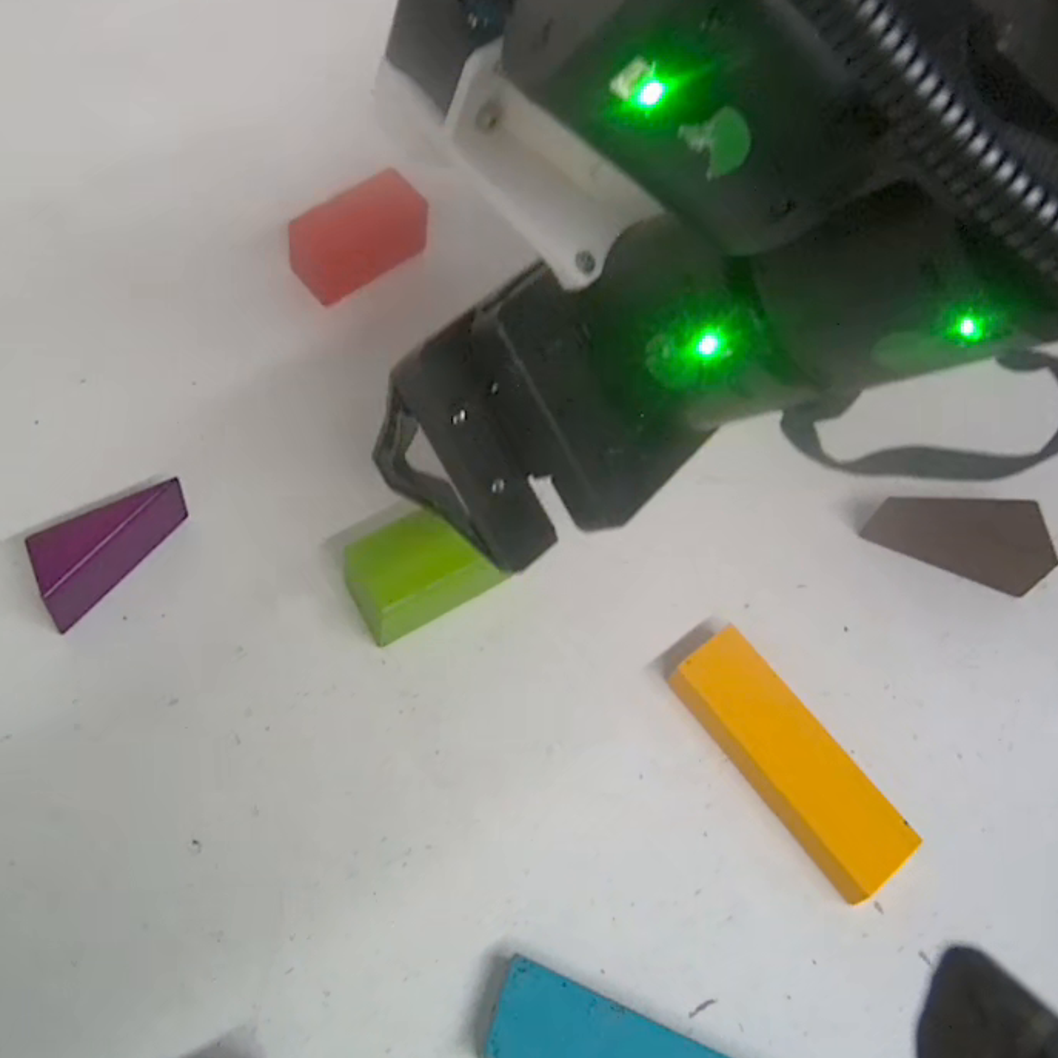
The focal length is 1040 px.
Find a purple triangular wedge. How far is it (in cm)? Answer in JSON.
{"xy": [80, 553], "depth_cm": 37.3}
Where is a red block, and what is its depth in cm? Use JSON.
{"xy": [358, 231], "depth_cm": 46.5}
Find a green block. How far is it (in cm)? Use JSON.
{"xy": [419, 572], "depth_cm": 37.8}
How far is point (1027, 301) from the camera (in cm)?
18.4
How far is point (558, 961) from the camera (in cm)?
33.8
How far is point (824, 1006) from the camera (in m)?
0.334
